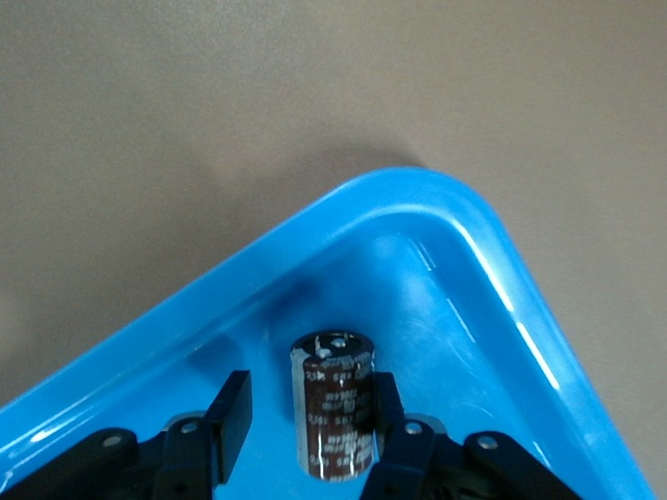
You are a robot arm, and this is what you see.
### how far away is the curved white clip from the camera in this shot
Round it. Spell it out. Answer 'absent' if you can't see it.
absent

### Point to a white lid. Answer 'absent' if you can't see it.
absent

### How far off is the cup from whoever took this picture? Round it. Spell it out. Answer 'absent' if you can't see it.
absent

### Depth reading at the tray floor at pixel (438, 311)? Round it. Spell it out. Answer 'absent' if you can't see it.
Sixteen centimetres

### Find a dark brown capacitor and give the pixel. Answer 'absent' if you can't see it.
(335, 406)

